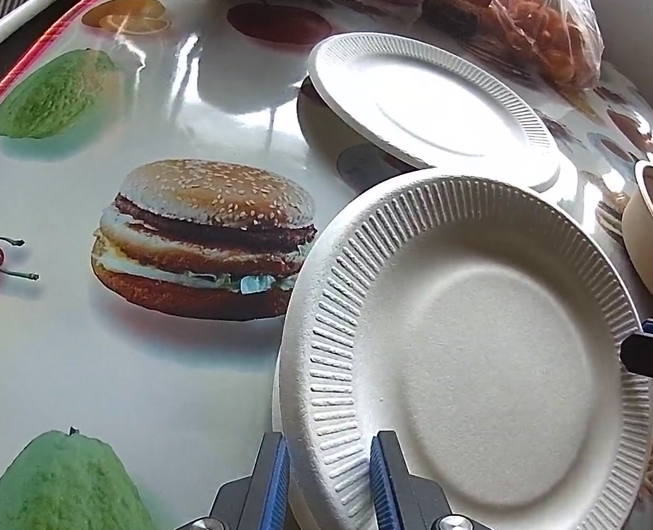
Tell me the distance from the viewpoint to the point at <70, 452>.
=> 11.6 centimetres
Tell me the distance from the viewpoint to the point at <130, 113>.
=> 20.7 centimetres
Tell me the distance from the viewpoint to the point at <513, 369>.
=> 16.3 centimetres
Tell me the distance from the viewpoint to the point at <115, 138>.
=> 19.5 centimetres
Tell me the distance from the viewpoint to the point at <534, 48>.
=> 39.8 centimetres
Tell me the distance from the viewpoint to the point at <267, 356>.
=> 15.5 centimetres
